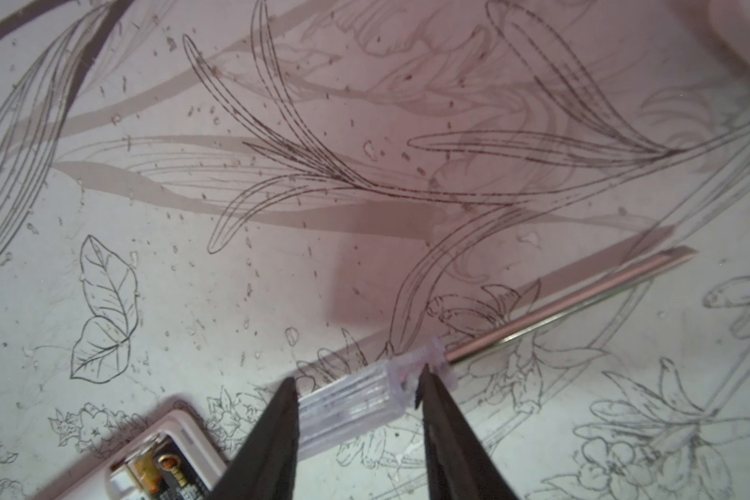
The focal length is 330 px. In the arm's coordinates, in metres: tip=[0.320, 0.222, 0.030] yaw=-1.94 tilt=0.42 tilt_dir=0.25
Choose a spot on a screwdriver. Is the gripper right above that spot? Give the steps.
Screwdriver: pixel (345, 408)
Spot straight below the gripper: (370, 355)
Gap right in the picture: about -0.007 m
Gap up in the picture: about -0.016 m
Picture right, in the arm's axes = (cos(yaw), sin(yaw)) = (cos(-1.94), sin(-1.94)) = (-0.361, -0.933)
Picture up, in the arm's axes = (-sin(yaw), cos(yaw)) = (0.933, -0.361)
Move = gap right * picture right + gap up * picture up = -0.007 * (-0.361, -0.933) + (-0.016) * (0.933, -0.361) = (-0.012, 0.012) m
Target = tip + move = (0.320, 0.222) + (-0.012, 0.012) = (0.308, 0.234) m
Distance to move = sqrt((-0.012)^2 + 0.012^2) = 0.017 m
Lined up (within 0.02 m)? 0.017 < 0.02, so yes
